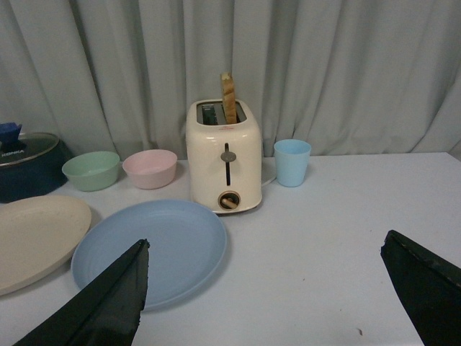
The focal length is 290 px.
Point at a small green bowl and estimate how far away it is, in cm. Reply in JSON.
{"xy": [96, 174], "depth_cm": 59.2}
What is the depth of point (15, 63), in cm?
58.1
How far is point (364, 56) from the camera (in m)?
0.599
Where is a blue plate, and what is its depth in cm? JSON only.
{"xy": [186, 236], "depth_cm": 47.9}
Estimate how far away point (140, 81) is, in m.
0.606
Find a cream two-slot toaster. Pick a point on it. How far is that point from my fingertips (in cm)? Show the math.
Where the fingertips would meet: pixel (253, 241), depth: about 10.0 cm
Cream two-slot toaster: pixel (225, 151), depth: about 46.2 cm
Ahead = object depth - fingertip depth = 46.2 - 10.0 = 36.2 cm
Right of the fingertips: about -1.7 cm
Down from the fingertips: about -6.2 cm
Distance = sqrt(ahead^2 + right^2 + down^2) = sqrt(36.2^2 + (-1.7)^2 + (-6.2)^2) = 36.8 cm
